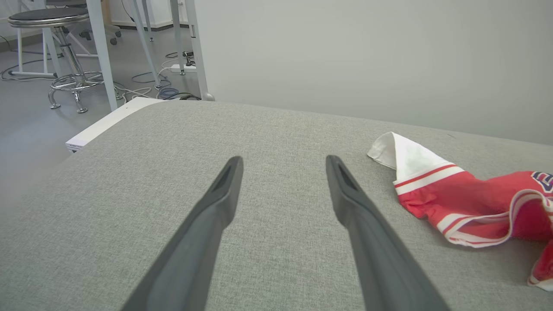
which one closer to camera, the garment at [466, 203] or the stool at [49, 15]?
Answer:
the garment
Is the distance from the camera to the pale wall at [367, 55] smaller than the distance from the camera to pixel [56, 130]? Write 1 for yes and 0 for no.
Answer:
1
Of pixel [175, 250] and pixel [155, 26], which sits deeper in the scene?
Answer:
pixel [155, 26]
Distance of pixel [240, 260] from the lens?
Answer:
7.5 inches
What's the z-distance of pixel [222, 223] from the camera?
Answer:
3.0 inches
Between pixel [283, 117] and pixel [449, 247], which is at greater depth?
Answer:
pixel [283, 117]
